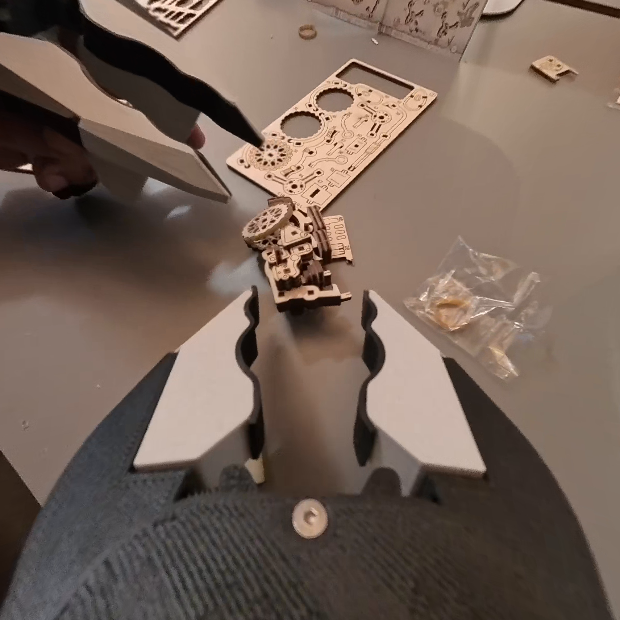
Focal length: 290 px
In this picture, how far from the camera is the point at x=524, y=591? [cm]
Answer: 4.1 centimeters
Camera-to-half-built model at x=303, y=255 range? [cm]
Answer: 15.8 centimeters
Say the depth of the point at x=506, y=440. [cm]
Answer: 6.6 centimeters
